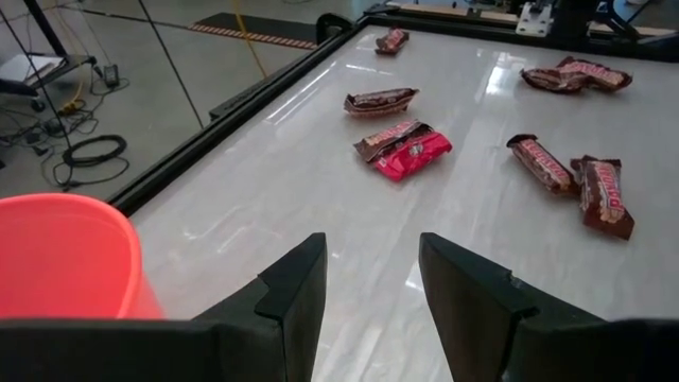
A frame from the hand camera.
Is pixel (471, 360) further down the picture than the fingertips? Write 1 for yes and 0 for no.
1
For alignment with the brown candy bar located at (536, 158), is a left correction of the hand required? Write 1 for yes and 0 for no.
0
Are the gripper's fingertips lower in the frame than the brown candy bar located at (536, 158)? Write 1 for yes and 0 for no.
1
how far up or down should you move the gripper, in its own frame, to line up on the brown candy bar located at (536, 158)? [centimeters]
Down 2.8 cm
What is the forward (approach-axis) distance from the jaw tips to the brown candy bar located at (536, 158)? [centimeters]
Around 24.3 cm
